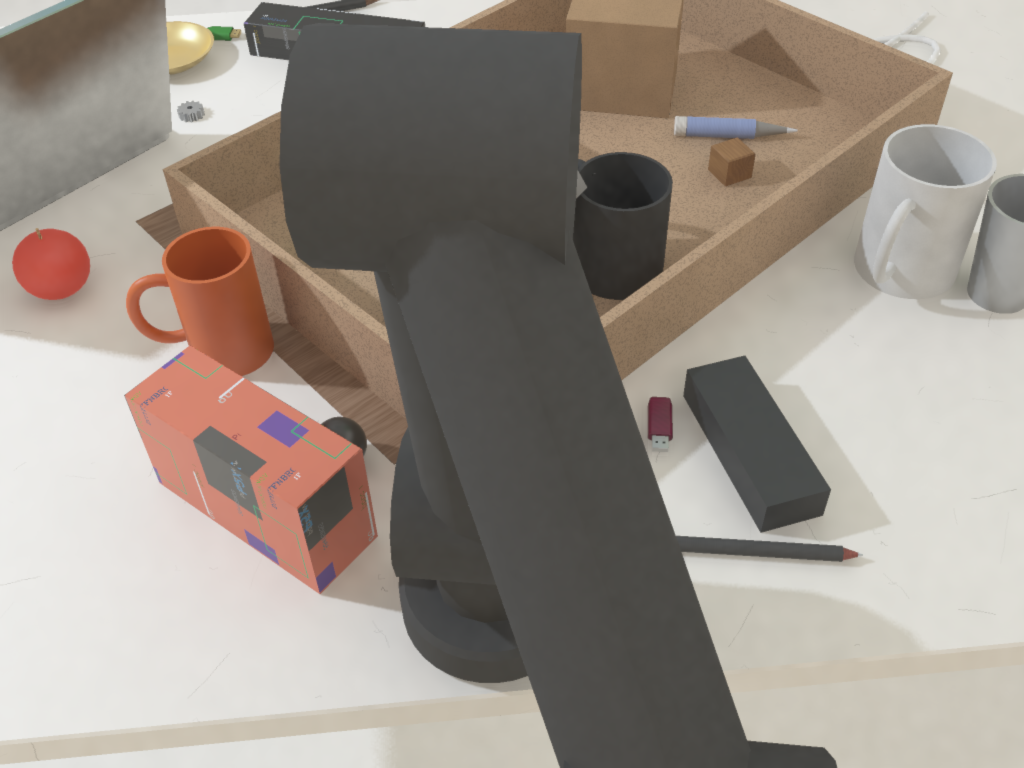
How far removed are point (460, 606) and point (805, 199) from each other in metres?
0.48

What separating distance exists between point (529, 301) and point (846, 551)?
449 mm

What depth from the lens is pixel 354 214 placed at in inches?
14.99

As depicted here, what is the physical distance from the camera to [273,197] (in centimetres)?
103.3

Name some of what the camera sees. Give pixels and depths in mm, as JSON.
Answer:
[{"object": "block", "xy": [731, 161], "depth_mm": 1011}, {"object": "box", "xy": [256, 466], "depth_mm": 693}]

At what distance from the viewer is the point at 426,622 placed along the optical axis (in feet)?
2.24

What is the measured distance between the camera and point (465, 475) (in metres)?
0.40

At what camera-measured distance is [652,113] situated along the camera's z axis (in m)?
1.11

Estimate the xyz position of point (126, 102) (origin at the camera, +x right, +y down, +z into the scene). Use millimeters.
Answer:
(-356, -260, 1021)

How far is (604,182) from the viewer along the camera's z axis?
93.0 cm

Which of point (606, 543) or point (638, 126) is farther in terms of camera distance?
point (638, 126)

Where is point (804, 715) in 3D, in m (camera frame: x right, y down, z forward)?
(0.422, 0.479, 1.596)

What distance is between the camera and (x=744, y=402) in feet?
2.66

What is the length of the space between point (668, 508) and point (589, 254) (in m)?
0.23

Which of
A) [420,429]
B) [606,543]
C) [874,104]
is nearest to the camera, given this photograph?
[606,543]

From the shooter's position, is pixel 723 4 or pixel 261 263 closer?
pixel 261 263

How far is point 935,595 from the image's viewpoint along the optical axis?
0.73 meters

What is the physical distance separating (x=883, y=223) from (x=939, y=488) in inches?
9.08
